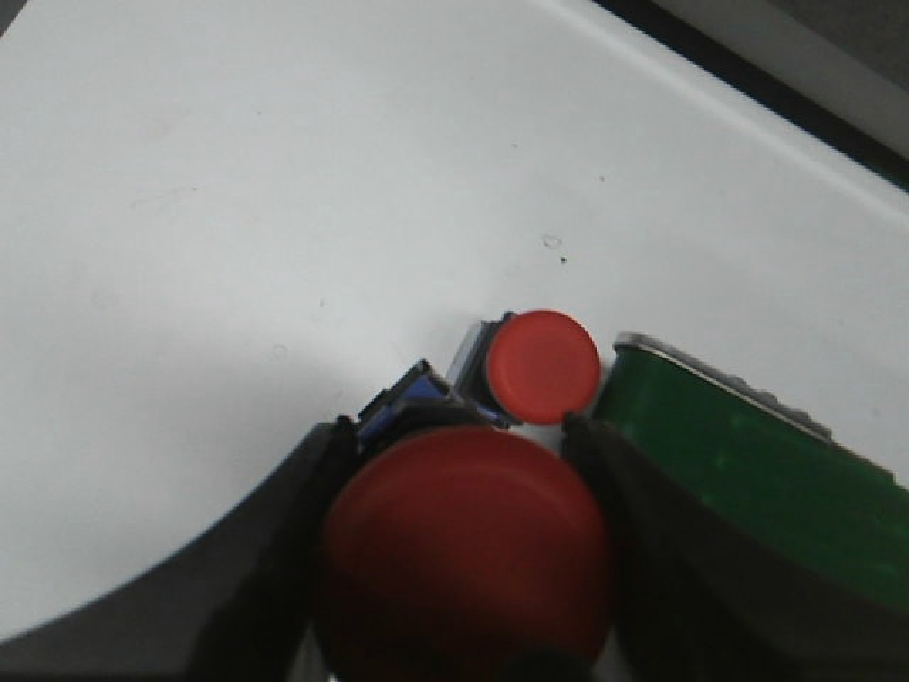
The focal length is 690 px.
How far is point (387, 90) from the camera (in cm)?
30.5
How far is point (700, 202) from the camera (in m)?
0.333
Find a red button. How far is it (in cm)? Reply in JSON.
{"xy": [541, 358], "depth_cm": 22.3}
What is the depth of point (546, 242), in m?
0.312
